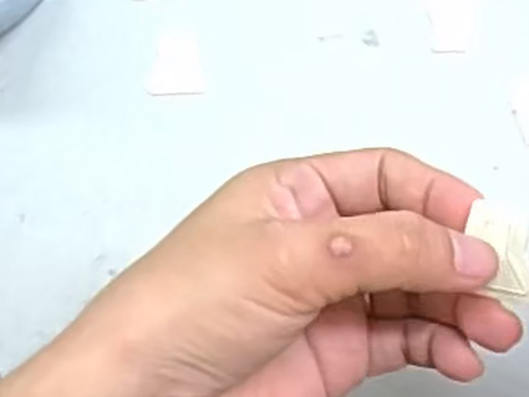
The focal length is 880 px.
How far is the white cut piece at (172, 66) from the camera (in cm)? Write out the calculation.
Edges: (175, 27), (175, 95)
Actual span ≈ 3.0 cm
Apparent span = 95 − 27 = 68 px
Distance = focal length × actual span / apparent span = 880 × 3.0 / 68 = 38.8 cm
